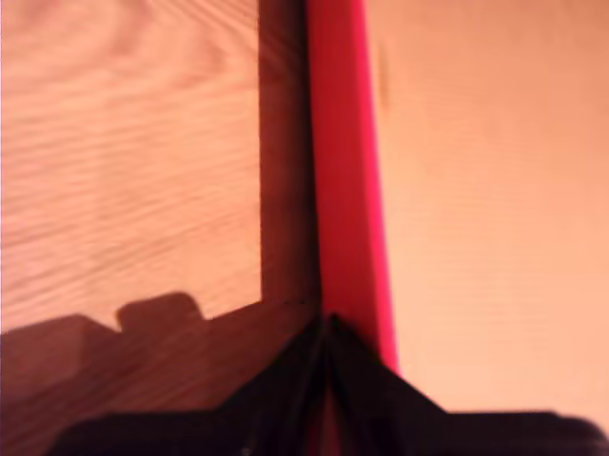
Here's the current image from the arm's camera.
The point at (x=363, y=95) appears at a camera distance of 0.127 meters.
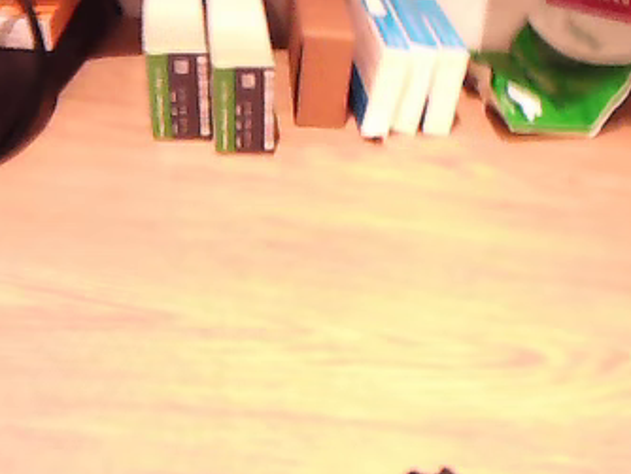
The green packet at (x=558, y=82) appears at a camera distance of 0.551 meters.
